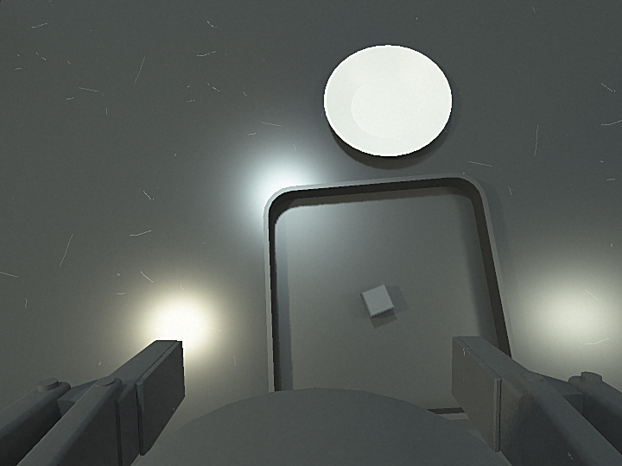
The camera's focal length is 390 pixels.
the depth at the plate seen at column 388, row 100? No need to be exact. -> About 51 cm
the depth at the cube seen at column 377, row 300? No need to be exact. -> About 42 cm
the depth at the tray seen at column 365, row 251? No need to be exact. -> About 46 cm
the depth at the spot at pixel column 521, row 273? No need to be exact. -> About 44 cm
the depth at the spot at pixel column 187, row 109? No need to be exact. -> About 53 cm
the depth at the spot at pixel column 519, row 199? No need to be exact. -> About 46 cm
